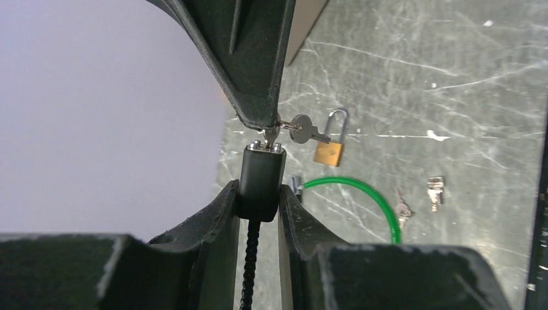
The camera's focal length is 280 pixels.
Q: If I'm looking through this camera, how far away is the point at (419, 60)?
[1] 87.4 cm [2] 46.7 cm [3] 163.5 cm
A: 2
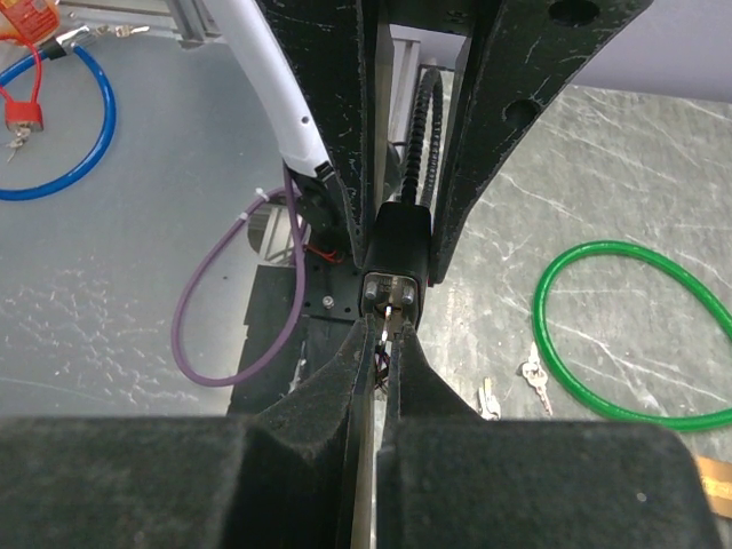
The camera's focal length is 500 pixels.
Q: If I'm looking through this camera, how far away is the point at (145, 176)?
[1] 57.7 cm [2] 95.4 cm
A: 1
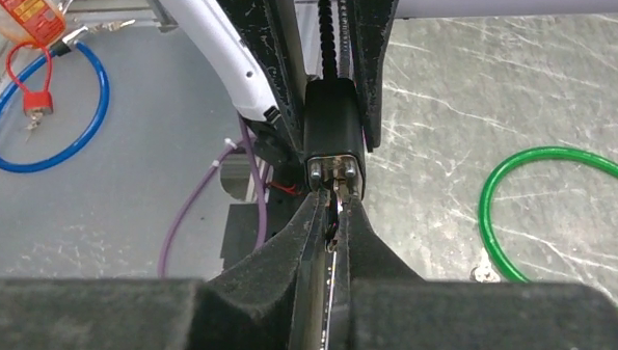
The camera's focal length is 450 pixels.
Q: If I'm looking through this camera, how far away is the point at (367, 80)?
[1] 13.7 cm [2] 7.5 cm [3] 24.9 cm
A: 1
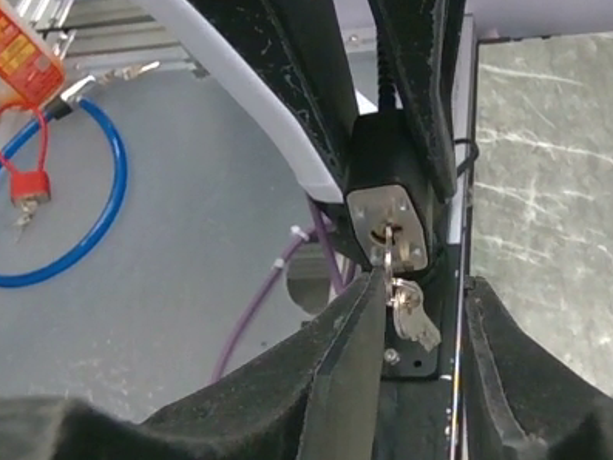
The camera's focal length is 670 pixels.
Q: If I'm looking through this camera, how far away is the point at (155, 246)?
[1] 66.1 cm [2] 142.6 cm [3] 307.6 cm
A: 1
